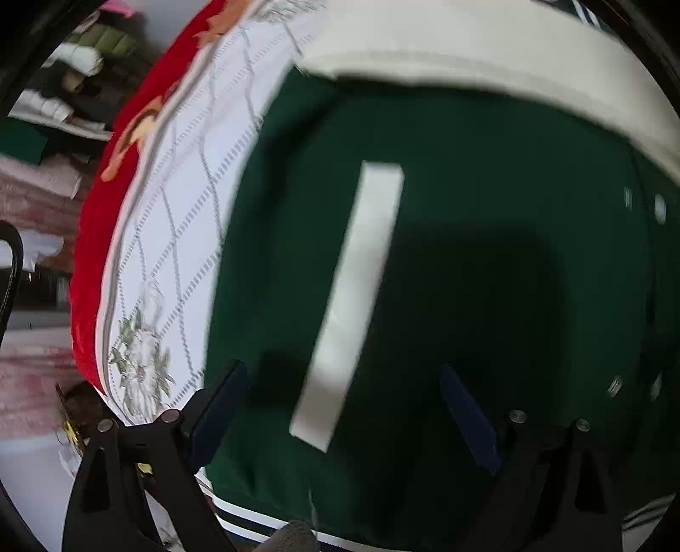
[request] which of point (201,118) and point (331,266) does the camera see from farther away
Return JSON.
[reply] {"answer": "point (201,118)"}
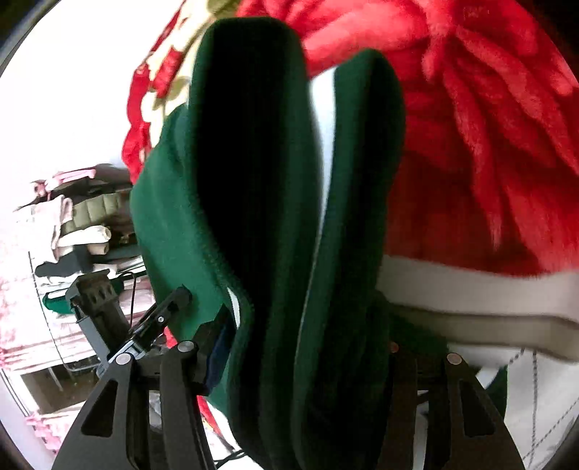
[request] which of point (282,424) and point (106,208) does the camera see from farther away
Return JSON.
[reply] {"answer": "point (106,208)"}
